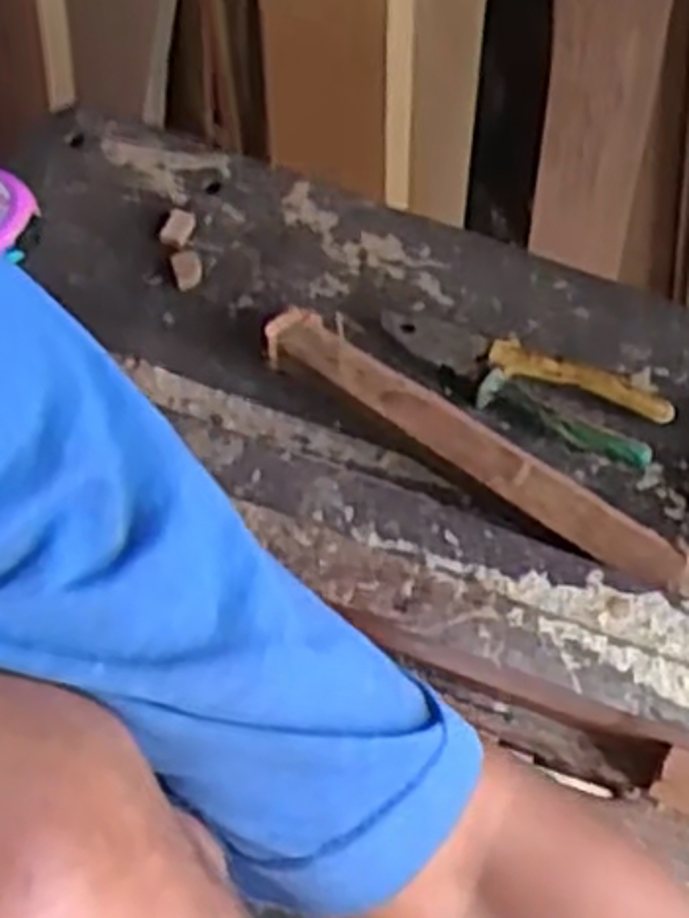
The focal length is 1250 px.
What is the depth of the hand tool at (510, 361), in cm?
81.3
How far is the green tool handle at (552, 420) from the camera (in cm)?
79.5
